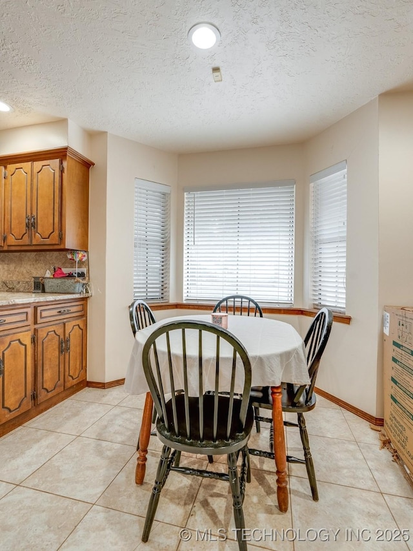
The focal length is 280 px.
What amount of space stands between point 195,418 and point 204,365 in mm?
259

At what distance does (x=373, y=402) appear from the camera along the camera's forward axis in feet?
7.39

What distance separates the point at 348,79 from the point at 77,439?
3322mm

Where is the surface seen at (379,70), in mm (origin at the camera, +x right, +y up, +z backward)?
(1235, 1458, -1963)

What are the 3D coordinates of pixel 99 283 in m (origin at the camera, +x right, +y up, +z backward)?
(-1.13, -0.09, -2.90)

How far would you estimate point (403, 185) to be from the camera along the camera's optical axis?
220cm

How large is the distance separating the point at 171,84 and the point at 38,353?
244 cm

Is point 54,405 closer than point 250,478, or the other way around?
point 250,478

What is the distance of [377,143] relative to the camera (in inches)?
88.5

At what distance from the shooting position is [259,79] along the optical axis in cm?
208

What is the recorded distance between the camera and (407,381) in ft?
5.93

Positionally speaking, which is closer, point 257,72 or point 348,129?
point 257,72

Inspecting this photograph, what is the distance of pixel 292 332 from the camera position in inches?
72.8

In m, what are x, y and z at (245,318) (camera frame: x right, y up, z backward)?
(0.33, -0.36, -2.34)

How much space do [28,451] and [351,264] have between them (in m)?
2.91

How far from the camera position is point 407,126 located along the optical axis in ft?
7.20

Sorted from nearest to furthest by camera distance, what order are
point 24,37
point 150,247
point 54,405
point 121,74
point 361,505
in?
point 361,505
point 24,37
point 121,74
point 54,405
point 150,247

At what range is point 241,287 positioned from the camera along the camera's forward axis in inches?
130

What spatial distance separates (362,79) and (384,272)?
4.83ft

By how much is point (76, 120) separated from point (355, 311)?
3.17m

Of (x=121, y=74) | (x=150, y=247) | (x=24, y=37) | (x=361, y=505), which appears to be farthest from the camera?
(x=150, y=247)

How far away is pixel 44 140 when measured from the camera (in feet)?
8.96

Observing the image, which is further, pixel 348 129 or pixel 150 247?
pixel 150 247
